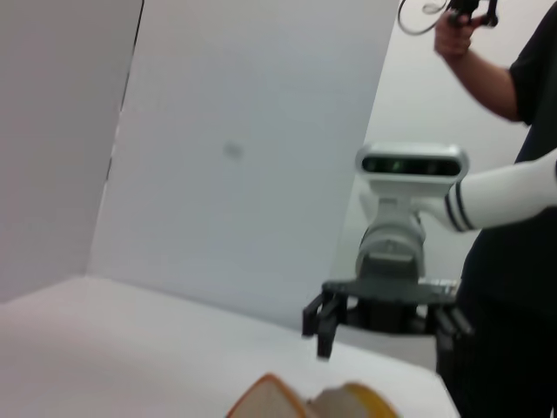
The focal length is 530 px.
Input: How far from the camera would you say the spot at pixel (45, 102) is? Roughly is fine. Use a full sentence.
Output: Measured from the camera, the spot at pixel (45, 102) is 650 millimeters away.
Input: which of the spot at pixel (45, 369) and the person near (517, 270) does the camera see from farther away
Use a full sentence.
Output: Seen from the camera, of the spot at pixel (45, 369) and the person near (517, 270) the further one is the person near (517, 270).
Input: Determine the distance from the spot at pixel (280, 286) to the person near (517, 270). Roughly is fine. Use a full sentence.
Output: The spot at pixel (280, 286) and the person near (517, 270) are 358 millimeters apart.
Input: Give the depth of the spot at pixel (280, 286) relative to the camera. Roughly is fine. Use a full sentence.
Output: The distance from the camera to the spot at pixel (280, 286) is 841 millimeters.
Input: Find the depth of the spot at pixel (390, 393). Roughly is fine. Use a full sentence.
Output: From the viewpoint of this photo, the spot at pixel (390, 393) is 670 millimeters away.
Input: What's the length of the vector from the spot at pixel (390, 393) to the spot at pixel (183, 126)? Roughly is fine. Use a full sentence.
Output: The distance separating the spot at pixel (390, 393) and the spot at pixel (183, 126) is roughly 494 millimeters.
